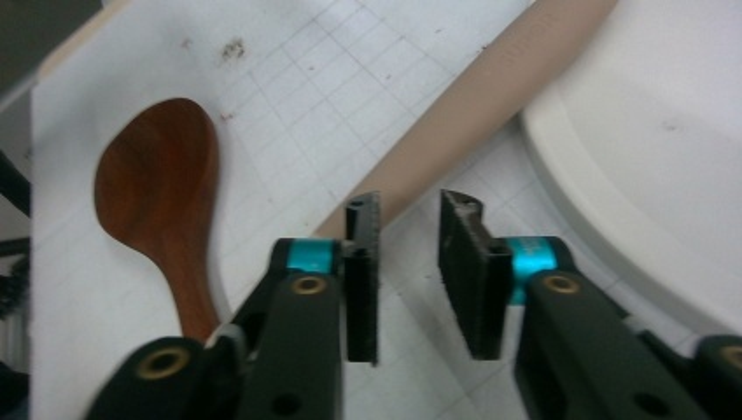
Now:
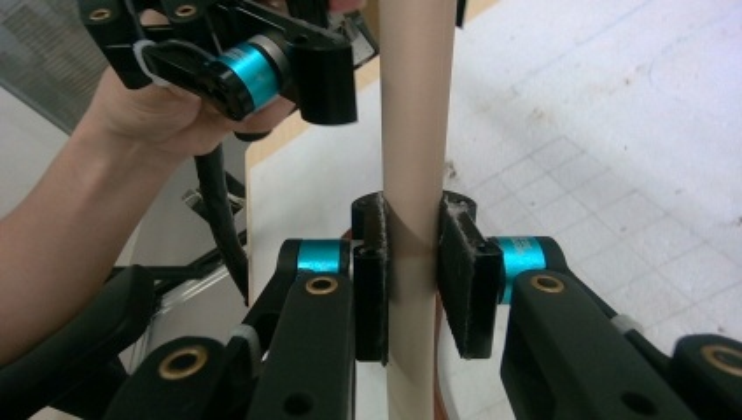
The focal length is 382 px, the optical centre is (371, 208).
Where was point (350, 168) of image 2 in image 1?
[141, 66]
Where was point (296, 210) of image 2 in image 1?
[82, 124]
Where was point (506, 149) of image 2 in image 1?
[294, 16]
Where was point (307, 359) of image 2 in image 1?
on the gripper
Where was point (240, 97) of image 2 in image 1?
moved
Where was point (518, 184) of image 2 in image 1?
[301, 51]
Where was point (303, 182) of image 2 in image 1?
[91, 91]
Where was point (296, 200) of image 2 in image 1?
[82, 112]
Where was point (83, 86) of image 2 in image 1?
out of view
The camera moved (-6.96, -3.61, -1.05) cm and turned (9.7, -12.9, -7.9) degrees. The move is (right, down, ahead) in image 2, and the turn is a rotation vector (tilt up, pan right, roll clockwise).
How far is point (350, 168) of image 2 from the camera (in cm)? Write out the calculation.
Same point in image 1: (141, 66)
Lens distortion: small
Without the rotation = (141, 66) rotated by (-9.7, 12.9, 7.9) degrees = (267, 125)
Shift in x = 267 - 350 = -83 px
Pixels from centre = 267 - 371 = -104 px
Depth = (focal length * move right - pixels from centre * move ahead) / shift = (382 * (-6.96) - (-104) * (-1.05)) / (-83) = (-2658.72 - 109.2) / (-83) = -2767.92 / (-83) = 33.3 cm
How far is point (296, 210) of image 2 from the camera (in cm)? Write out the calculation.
Same point in image 1: (82, 124)
Lens distortion: small
Without the rotation = (82, 124) rotated by (-9.7, 12.9, 7.9) degrees = (212, 168)
Shift in x = 212 - 296 = -84 px
Pixels from centre = 212 - 371 = -159 px
Depth = (focal length * move right - pixels from centre * move ahead) / shift = (382 * (-6.96) - (-159) * (-1.05)) / (-84) = (-2658.72 - 166.95) / (-84) = -2825.67 / (-84) = 33.6 cm
